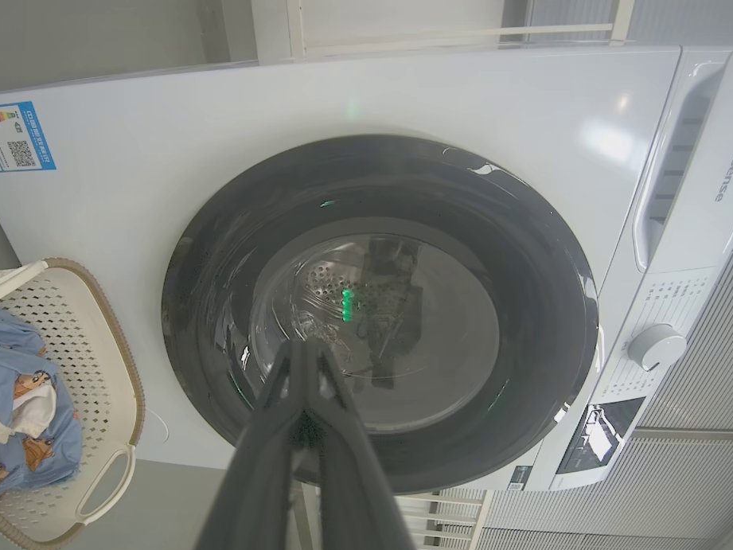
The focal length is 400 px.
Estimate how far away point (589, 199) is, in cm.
34.3
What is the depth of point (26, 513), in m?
0.418
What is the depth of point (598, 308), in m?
0.366
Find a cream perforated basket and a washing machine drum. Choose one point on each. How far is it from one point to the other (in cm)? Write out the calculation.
Cream perforated basket: at (48, 291), depth ≈ 44.6 cm
Washing machine drum: at (373, 245), depth ≈ 43.3 cm
Gap in the image plane ≈ 37.2 cm
Depth gap = 44.6 − 43.3 = 1.3 cm
Total distance = √(gap in the image plane² + depth gap²) = √(37.2² + 1.3²) = 37.2 cm
